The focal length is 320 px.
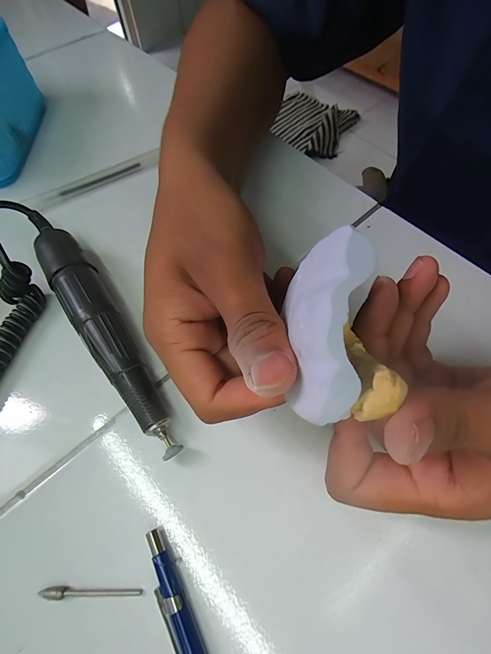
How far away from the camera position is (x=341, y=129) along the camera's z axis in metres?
1.48

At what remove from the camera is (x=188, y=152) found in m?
0.16

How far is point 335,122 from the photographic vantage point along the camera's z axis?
1480 mm

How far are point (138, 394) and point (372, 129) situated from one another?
184.2 centimetres

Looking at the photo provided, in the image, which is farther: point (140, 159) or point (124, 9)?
point (124, 9)

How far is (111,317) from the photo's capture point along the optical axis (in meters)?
0.18

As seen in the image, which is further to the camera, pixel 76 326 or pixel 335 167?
pixel 335 167

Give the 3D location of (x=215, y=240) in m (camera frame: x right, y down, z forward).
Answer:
(-0.012, -0.035, 0.129)

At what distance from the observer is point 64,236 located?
20.7 cm

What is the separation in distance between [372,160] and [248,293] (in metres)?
1.73

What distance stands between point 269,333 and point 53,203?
22.8 cm

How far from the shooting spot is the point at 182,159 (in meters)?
0.16

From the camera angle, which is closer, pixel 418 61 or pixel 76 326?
pixel 76 326

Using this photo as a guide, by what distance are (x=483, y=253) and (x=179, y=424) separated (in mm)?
300

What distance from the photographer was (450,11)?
19.9 cm

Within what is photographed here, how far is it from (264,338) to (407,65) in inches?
9.76

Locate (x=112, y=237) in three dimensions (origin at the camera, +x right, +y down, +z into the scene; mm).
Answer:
(-100, -67, 239)

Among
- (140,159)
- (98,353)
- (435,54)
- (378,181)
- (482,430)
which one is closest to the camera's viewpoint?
(482,430)

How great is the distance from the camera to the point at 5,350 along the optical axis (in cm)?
18.8

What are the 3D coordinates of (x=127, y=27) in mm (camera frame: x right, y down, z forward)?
(-657, -1661, 1764)

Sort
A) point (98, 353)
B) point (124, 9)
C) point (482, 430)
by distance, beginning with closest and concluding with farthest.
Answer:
1. point (482, 430)
2. point (98, 353)
3. point (124, 9)

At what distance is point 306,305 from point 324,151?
1.57m

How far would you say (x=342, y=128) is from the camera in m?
1.49
